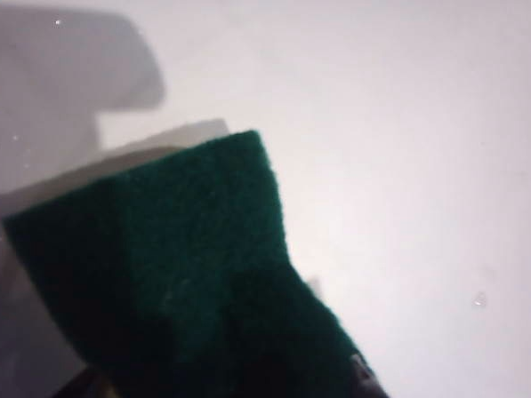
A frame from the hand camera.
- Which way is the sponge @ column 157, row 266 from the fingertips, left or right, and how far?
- Left by 19 mm.
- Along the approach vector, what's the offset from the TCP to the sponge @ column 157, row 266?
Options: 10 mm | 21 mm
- 21 mm
